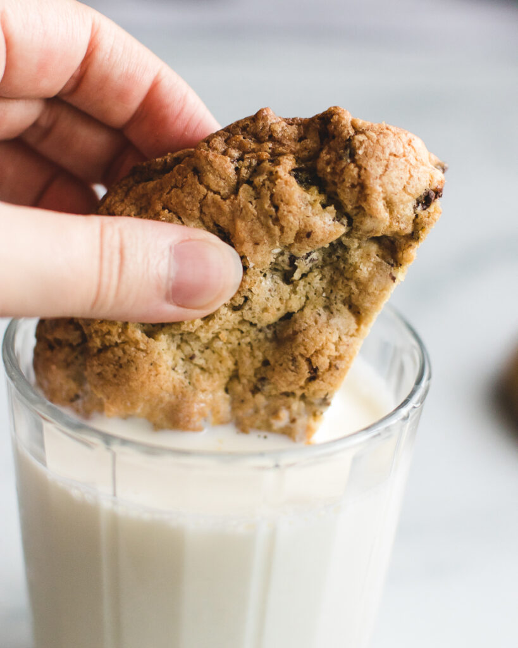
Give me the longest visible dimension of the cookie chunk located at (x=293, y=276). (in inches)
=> around 3.1 inches
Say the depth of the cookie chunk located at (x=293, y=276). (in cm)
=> around 21.3 centimetres
